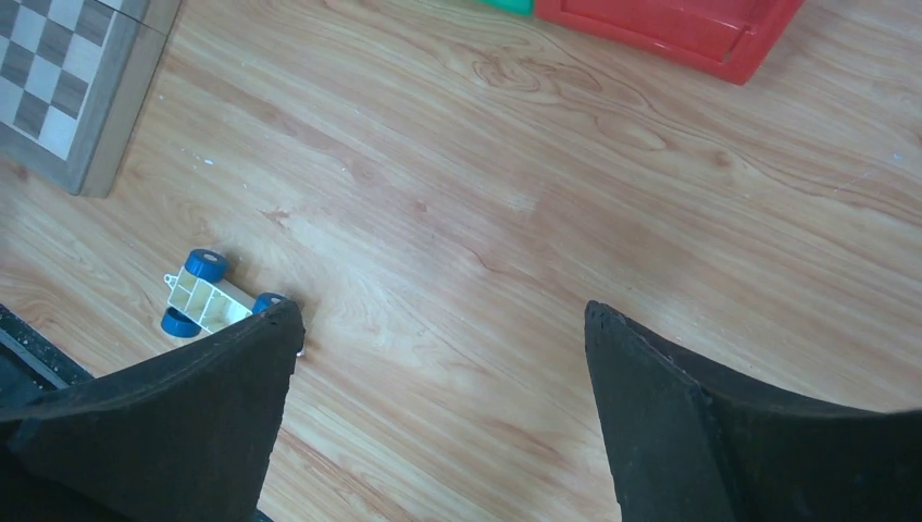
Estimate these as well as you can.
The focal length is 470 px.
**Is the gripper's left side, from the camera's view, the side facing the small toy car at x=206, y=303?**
yes

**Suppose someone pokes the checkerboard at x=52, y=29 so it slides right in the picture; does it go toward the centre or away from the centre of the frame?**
toward the centre

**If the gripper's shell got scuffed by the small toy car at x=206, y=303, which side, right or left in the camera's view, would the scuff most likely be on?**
left

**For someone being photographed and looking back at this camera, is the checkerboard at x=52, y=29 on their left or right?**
right

